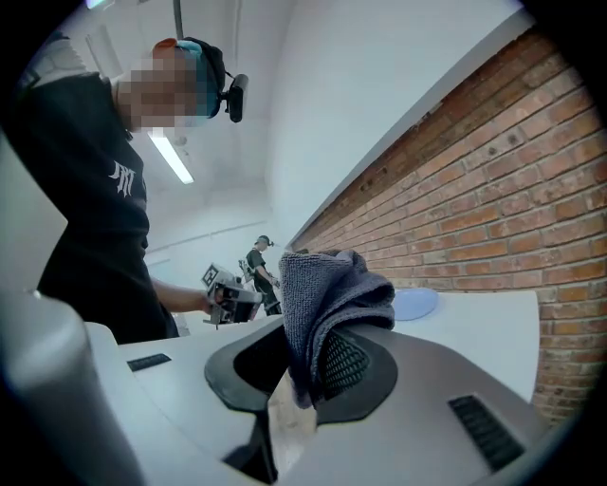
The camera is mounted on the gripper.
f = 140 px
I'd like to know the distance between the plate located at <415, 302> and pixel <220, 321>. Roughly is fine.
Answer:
729 mm
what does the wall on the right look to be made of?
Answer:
reddish-brown bricks with mortar
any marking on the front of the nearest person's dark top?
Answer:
Yes, there's a white stylized letter-like logo on the chest.
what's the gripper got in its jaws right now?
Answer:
It's holding a bunched-up dark grey cloth.
